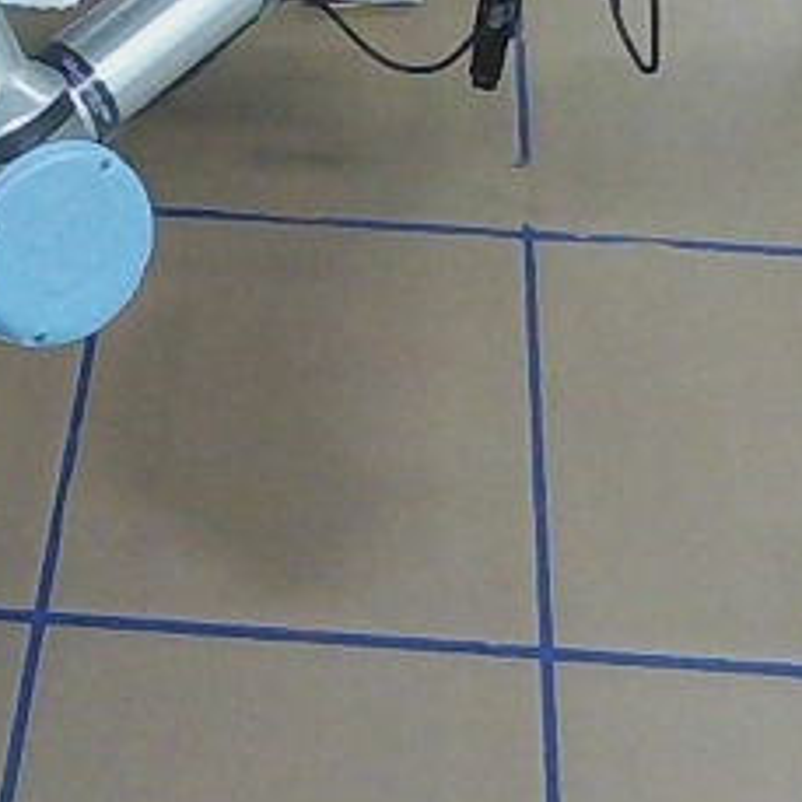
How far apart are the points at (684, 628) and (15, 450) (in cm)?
56.8
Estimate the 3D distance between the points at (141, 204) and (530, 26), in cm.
78.9
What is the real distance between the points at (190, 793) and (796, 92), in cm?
91.4
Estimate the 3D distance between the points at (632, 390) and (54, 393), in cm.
50.8
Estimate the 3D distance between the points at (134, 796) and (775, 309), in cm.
70.5
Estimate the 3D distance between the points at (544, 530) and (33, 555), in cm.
41.8
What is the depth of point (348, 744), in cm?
96.8
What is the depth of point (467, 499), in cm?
108.2
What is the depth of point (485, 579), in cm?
104.1
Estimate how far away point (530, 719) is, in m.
0.977
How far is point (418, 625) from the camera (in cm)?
101.6
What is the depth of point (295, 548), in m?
1.054
